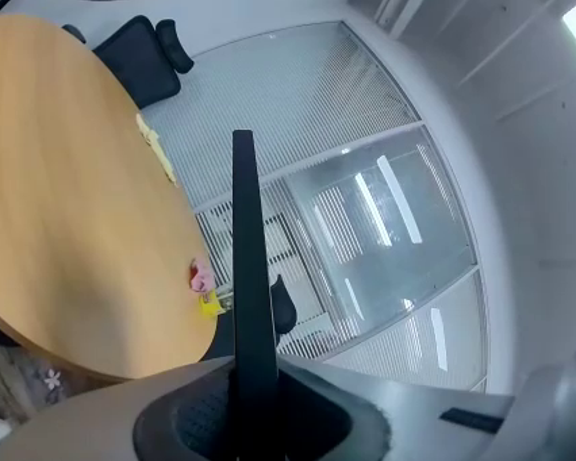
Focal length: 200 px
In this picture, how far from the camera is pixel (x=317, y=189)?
approximately 46.3 in
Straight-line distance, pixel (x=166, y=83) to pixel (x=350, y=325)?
approximately 71.5 in
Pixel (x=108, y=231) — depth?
approximately 10.3 in
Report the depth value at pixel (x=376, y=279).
approximately 46.4 in
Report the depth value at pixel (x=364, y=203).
approximately 47.7 in
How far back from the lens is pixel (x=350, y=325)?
approximately 44.5 in
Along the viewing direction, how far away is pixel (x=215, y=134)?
approximately 43.0 in
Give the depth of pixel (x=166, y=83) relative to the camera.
approximately 37.9 in
